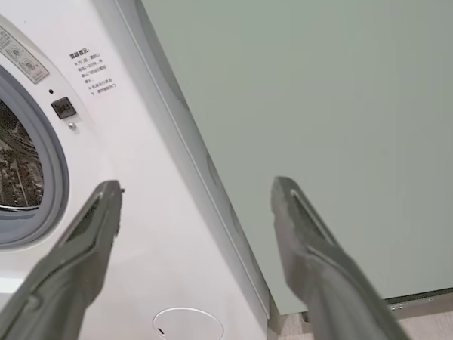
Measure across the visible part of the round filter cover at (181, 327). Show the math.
Physical span ≈ 11.0 cm
Edge pixels: (154, 327), (223, 327)
Span in pixels = 223 - 154 = 69 px
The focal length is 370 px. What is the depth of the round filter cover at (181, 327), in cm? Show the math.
Distance = focal length · physical span / span in pixels = 370 · 11.0 / 69 = 59.0 cm
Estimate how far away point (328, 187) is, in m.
0.416
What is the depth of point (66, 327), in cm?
6.8
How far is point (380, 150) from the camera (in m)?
0.387
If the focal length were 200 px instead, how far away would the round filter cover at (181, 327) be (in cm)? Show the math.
Distance = focal length · physical span / span in pixels = 200 · 11.0 / 69 = 31.9 cm
